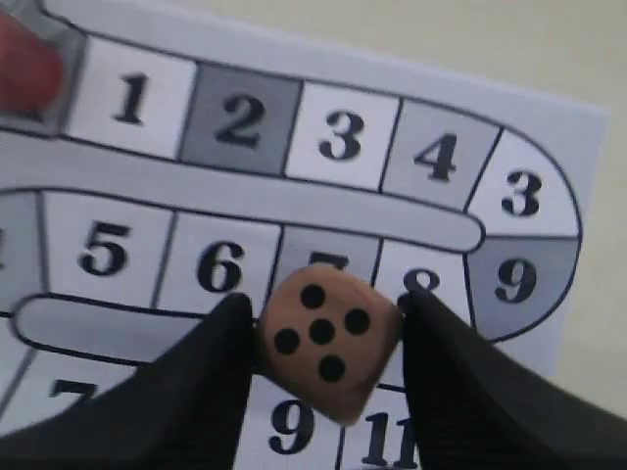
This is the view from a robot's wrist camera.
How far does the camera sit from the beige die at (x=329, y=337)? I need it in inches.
3.8 in

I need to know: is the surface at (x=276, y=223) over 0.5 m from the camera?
no

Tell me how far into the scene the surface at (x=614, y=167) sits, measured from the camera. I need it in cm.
23.9 cm

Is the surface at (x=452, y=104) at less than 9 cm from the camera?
no

